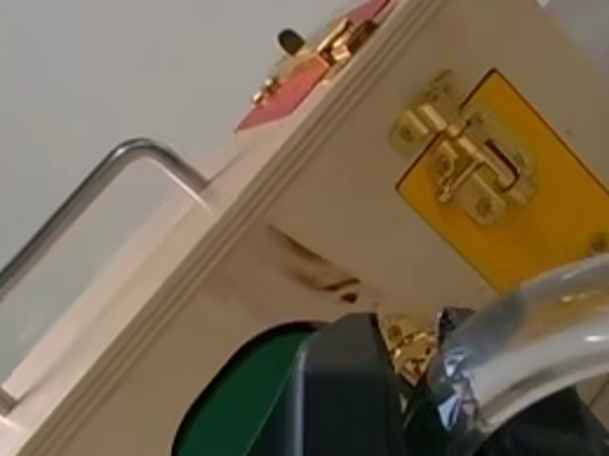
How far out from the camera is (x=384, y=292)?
25.6 centimetres

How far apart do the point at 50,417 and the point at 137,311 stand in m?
0.033

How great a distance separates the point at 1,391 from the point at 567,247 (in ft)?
0.566

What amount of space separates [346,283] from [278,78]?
0.306 feet

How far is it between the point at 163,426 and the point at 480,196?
109 millimetres

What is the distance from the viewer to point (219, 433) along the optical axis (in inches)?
9.36

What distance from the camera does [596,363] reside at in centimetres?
7.4

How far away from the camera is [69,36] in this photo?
56.8 cm

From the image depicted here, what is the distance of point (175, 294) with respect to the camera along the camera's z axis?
23.2 centimetres

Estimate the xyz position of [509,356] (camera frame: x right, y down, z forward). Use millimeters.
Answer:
(16, 10, 74)

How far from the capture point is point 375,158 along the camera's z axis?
0.250 meters

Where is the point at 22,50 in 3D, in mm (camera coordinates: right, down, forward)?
(-170, -106, 562)

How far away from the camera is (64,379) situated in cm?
23.6

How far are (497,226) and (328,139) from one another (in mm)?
58

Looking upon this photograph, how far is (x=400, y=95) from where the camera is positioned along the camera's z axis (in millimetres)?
254

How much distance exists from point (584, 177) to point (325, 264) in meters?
0.085

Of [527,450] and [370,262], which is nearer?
[527,450]

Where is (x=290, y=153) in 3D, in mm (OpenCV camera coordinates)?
(-4, -19, 241)

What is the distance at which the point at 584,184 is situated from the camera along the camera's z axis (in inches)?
10.80

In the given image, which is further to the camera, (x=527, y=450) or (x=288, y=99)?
(x=288, y=99)
